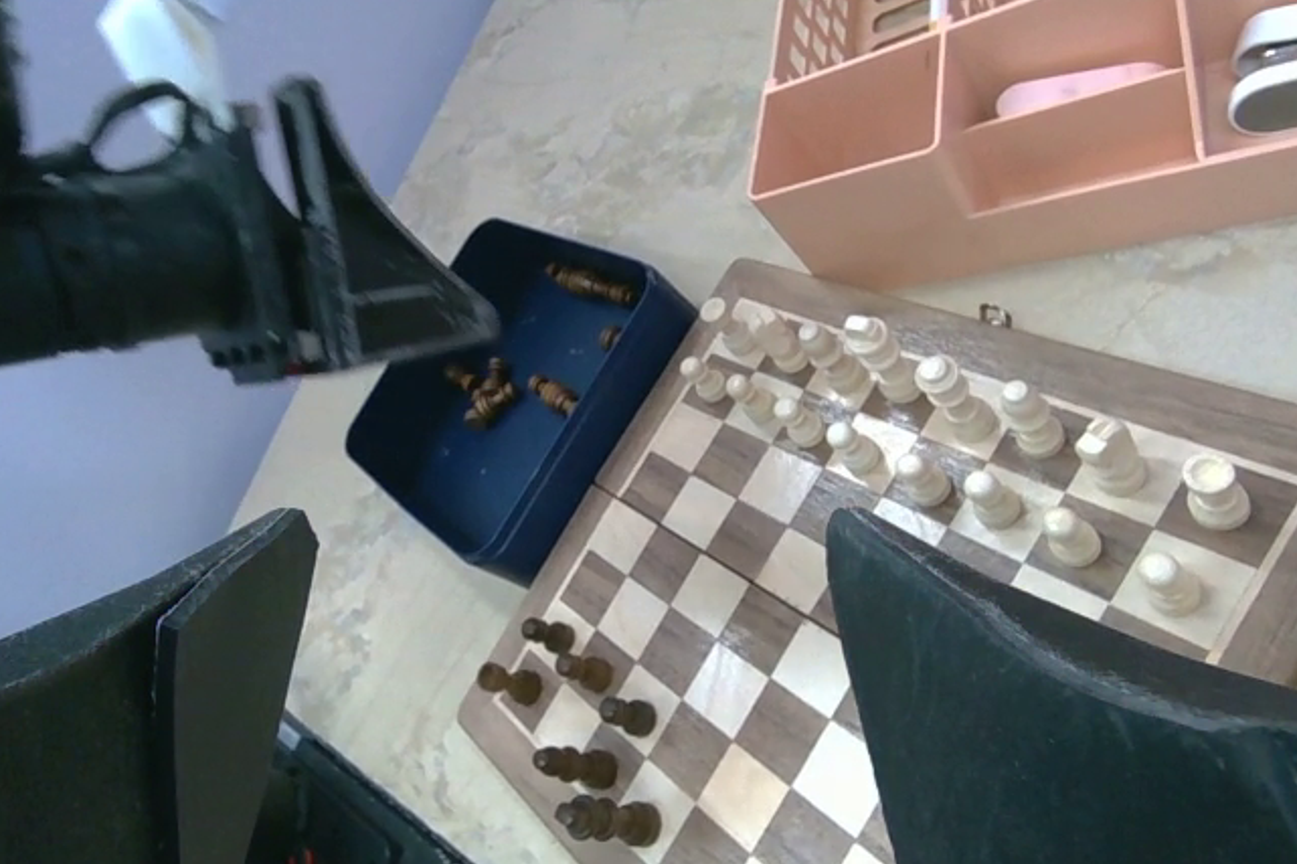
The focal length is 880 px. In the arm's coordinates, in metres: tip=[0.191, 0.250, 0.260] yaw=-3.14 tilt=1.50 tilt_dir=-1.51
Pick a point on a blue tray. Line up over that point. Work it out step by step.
Blue tray: at (492, 482)
Going straight down, the gripper lands at: (988, 770)
Offset right in the image ≈ -0.253 m
Offset up in the image ≈ 0.211 m
Image right, in the arm's axes = (cos(yaw), sin(yaw)) = (cos(-3.14), sin(-3.14)) = (-1.000, -0.002)
Image up, in the arm's axes = (-sin(yaw), cos(yaw)) = (0.002, -1.000)
Move = offset right × image right + offset up × image up = -0.253 × (-1.000, -0.002) + 0.211 × (0.002, -1.000) = (0.253, -0.210) m
New position = tip + move = (0.191, 0.250) + (0.253, -0.210) = (0.444, 0.040) m
Length of the move = √(0.253² + (-0.210)²) = 0.329 m
Already lined up (within 0.02 m)? 0.329 ≥ 0.02, so no
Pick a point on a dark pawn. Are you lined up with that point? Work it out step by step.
Dark pawn: at (628, 715)
Going straight down, the gripper lands at: (988, 770)
Offset right in the image ≈ -0.136 m
Offset up in the image ≈ 0.039 m
Image right, in the arm's axes = (cos(yaw), sin(yaw)) = (cos(-3.14), sin(-3.14)) = (-1.000, -0.002)
Image up, in the arm's axes = (-sin(yaw), cos(yaw)) = (0.002, -1.000)
Move = offset right × image right + offset up × image up = -0.136 × (-1.000, -0.002) + 0.039 × (0.002, -1.000) = (0.136, -0.039) m
New position = tip + move = (0.191, 0.250) + (0.136, -0.039) = (0.327, 0.211) m
Length of the move = √(0.136² + (-0.039)²) = 0.141 m
Lined up (within 0.02 m)? 0.141 ≥ 0.02, so no
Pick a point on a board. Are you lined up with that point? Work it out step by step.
Board: at (682, 579)
Going straight down, the gripper lands at: (988, 770)
Offset right in the image ≈ -0.111 m
Offset up in the image ≈ 0.100 m
Image right, in the arm's axes = (cos(yaw), sin(yaw)) = (cos(-3.14), sin(-3.14)) = (-1.000, -0.002)
Image up, in the arm's axes = (-sin(yaw), cos(yaw)) = (0.002, -1.000)
Move = offset right × image right + offset up × image up = -0.111 × (-1.000, -0.002) + 0.100 × (0.002, -1.000) = (0.111, -0.100) m
New position = tip + move = (0.191, 0.250) + (0.111, -0.100) = (0.302, 0.150) m
Length of the move = √(0.111² + (-0.100)²) = 0.149 m
Lined up (within 0.02 m)? 0.149 ≥ 0.02, so no
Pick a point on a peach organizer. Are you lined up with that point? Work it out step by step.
Peach organizer: at (915, 191)
Going straight down, the gripper lands at: (988, 770)
Offset right in the image ≈ 0.040 m (measured parallel to the ground, though from here the point appears left of the landing spot)
Offset up in the image ≈ 0.214 m
Image right, in the arm's axes = (cos(yaw), sin(yaw)) = (cos(-3.14), sin(-3.14)) = (-1.000, -0.002)
Image up, in the arm's axes = (-sin(yaw), cos(yaw)) = (0.002, -1.000)
Move = offset right × image right + offset up × image up = 0.040 × (-1.000, -0.002) + 0.214 × (0.002, -1.000) = (-0.040, -0.214) m
New position = tip + move = (0.191, 0.250) + (-0.040, -0.214) = (0.151, 0.036) m
Length of the move = √((-0.040)² + (-0.214)²) = 0.218 m
Lined up (within 0.02 m)? 0.218 ≥ 0.02, so no
